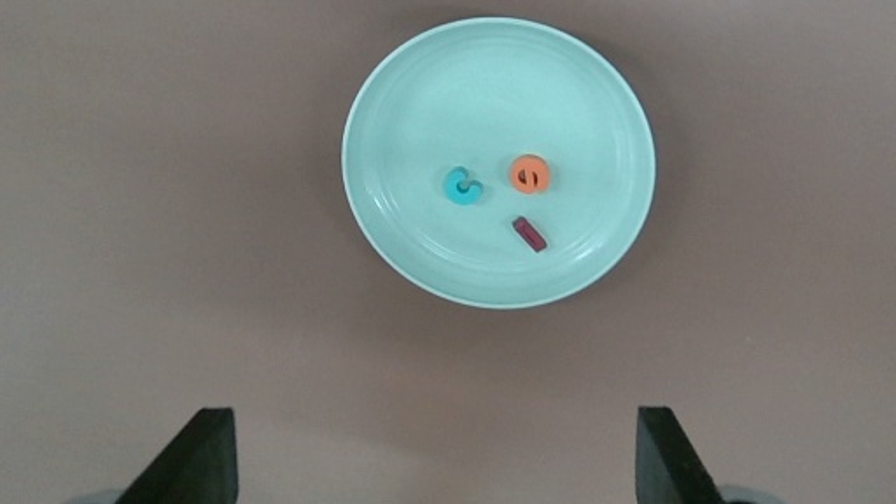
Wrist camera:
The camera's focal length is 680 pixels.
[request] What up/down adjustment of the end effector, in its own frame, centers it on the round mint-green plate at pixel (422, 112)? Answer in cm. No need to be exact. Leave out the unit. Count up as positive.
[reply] 7
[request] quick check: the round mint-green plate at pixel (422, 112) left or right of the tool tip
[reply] left
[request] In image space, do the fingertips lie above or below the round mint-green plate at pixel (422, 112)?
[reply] below
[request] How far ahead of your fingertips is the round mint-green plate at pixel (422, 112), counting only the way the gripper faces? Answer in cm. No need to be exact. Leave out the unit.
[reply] 28
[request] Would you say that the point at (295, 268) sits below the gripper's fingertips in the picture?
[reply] no
